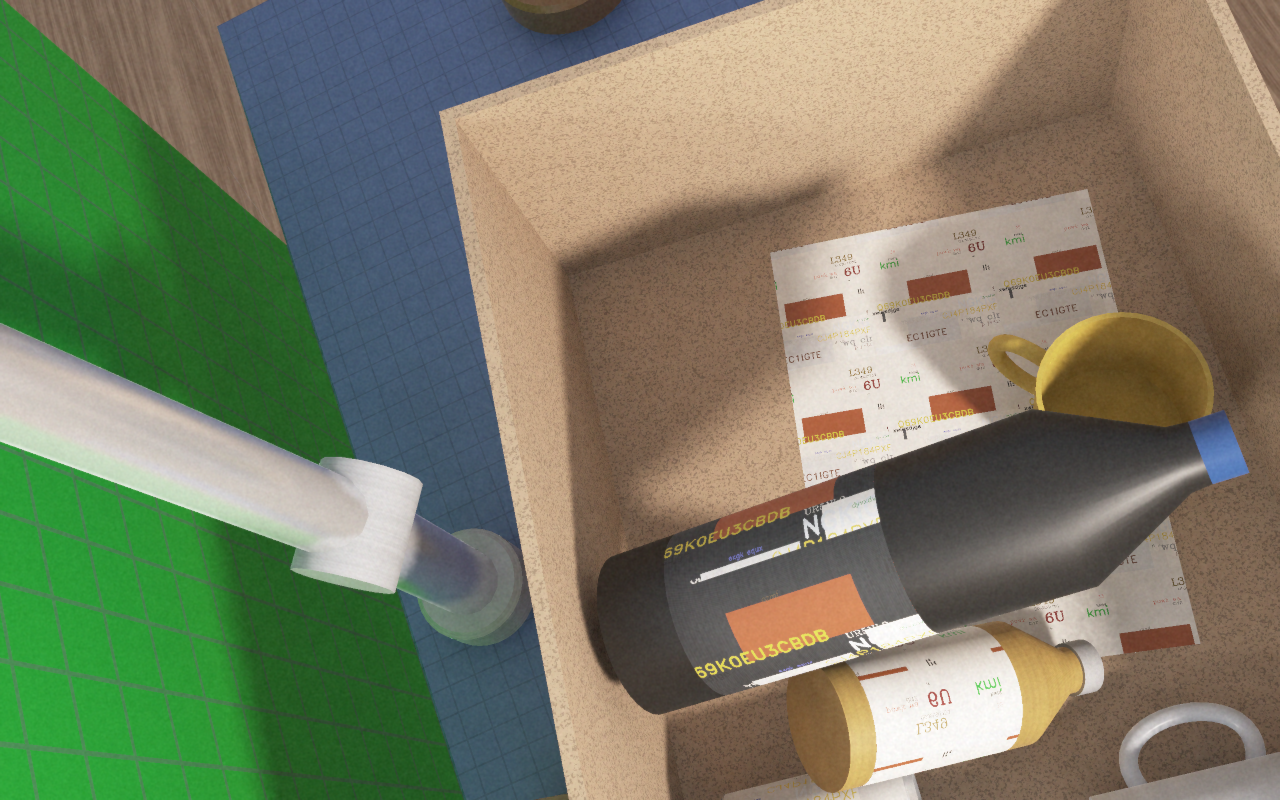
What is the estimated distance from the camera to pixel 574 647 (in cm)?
64.4

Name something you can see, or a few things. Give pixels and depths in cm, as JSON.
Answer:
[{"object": "bottle", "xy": [933, 702], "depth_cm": 66.9}]

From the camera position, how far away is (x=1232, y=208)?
0.690 metres

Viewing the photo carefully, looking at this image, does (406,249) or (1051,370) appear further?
(406,249)

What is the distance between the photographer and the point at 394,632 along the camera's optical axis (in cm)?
118.6

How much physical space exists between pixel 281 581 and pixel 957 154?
589 millimetres

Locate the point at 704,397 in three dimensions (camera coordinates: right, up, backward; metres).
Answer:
(0.043, 0.002, -0.869)

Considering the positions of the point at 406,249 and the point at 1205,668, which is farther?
the point at 406,249

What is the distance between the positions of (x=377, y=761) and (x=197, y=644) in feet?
0.780

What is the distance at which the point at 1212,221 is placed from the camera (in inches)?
28.72

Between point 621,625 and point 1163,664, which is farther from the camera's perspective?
point 1163,664

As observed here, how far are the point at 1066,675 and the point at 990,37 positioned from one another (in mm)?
367

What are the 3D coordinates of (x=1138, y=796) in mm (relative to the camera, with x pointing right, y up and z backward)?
(260, -207, -680)

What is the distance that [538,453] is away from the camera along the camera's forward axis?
0.688 meters

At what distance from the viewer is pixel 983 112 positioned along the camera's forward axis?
839 millimetres

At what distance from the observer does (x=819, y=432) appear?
84.2 centimetres

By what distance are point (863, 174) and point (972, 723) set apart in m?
0.380

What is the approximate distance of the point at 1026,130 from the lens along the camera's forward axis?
2.863 ft
